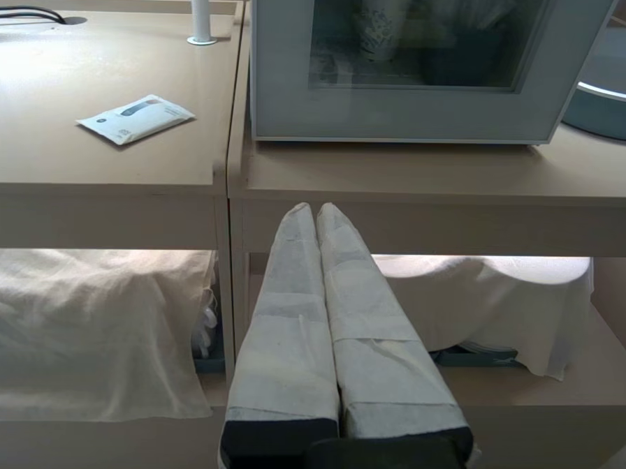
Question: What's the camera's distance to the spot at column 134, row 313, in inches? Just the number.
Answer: 30.3

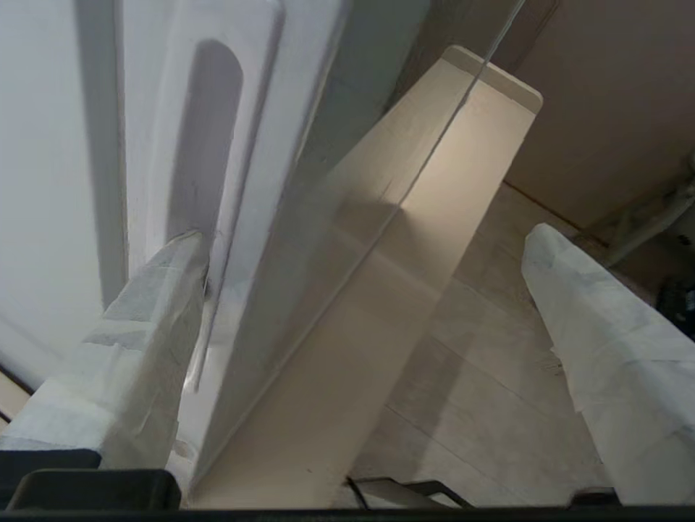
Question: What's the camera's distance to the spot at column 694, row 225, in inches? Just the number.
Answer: 61.2

